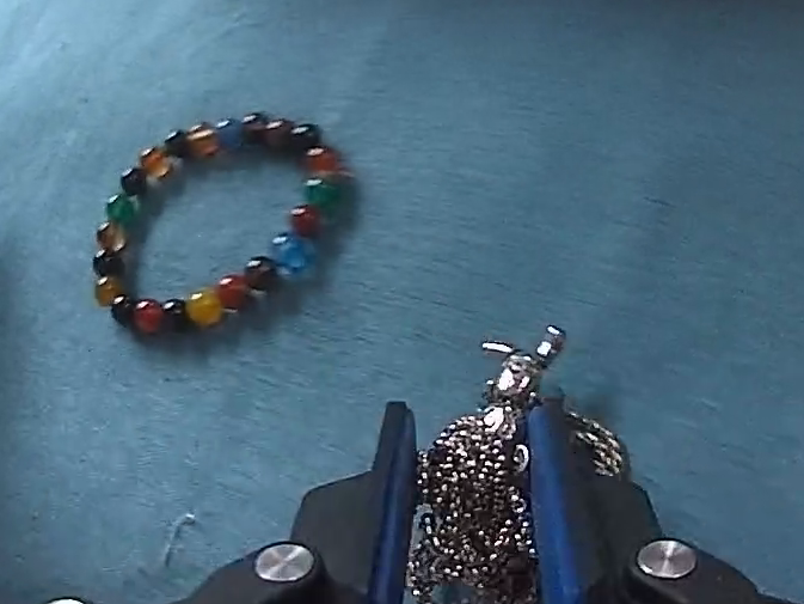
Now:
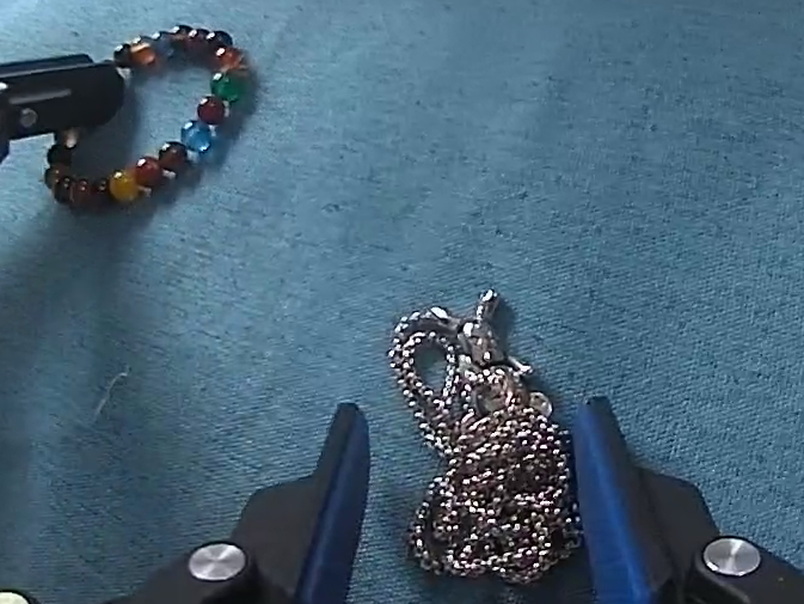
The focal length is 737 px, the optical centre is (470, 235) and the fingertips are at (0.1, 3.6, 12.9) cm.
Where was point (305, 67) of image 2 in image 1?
[369, 167]
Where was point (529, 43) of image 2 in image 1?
[621, 153]
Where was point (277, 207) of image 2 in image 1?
[350, 332]
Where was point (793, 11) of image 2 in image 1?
out of view
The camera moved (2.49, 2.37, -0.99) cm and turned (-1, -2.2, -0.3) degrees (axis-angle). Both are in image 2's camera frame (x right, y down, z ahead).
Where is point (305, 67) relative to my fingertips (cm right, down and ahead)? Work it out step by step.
In image 1: (369, 167)
Lens distortion: small
With the camera's turn undone = (369, 167) rotated by (1, 2.2, 0.3) degrees = (398, 154)
Shift in x = 398 - 305 = 93 px
Pixels from centre = 398 - 470 = -72 px
Depth = (focal length * move right - pixels from centre * move ahead) / shift = (737 * 2.49 - (-72) * (-0.99)) / 93 = (1835.13 - 71.28) / 93 = 1763.85 / 93 = 19.0 cm
Right of the camera ~ -4.4 cm
Down from the camera ~ -4.5 cm
From the fingertips = (right, down, depth) - fingertips = (-4.4, -4.5, 19.0) - (0.1, 3.6, 12.9) = (-4.5, -8.1, 6.1) cm
Is that point where the fingertips would close? no
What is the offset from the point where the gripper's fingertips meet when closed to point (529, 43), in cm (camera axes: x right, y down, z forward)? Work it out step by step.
In image 1: (621, 153)
Lens distortion: small
With the camera's turn undone = (621, 153) rotated by (1, 2.2, 0.3) degrees = (652, 140)
Shift in x = 652 - 529 = 123 px
Pixels from centre = 652 - 470 = 182 px
Depth = (focal length * move right - pixels from centre * move ahead) / shift = (737 * 2.49 - 182 * (-0.99)) / 123 = (1835.13 - (-180.18)) / 123 = 2015.31 / 123 = 16.4 cm
Right of the camera ~ 1.4 cm
Down from the camera ~ -4.4 cm
From the fingertips = (right, down, depth) - fingertips = (1.4, -4.4, 16.4) - (0.1, 3.6, 12.9) = (1.3, -8.0, 3.5) cm
Is that point where the fingertips would close? no
